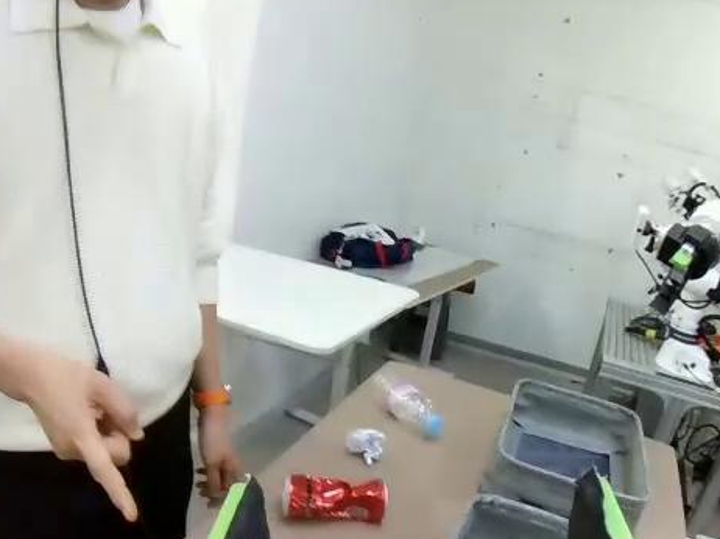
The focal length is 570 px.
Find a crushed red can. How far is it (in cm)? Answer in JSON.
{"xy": [310, 497], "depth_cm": 65.0}
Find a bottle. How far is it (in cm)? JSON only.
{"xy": [404, 401], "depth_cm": 92.3}
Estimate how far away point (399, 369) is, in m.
1.110
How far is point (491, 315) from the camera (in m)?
3.839
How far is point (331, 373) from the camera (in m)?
3.048
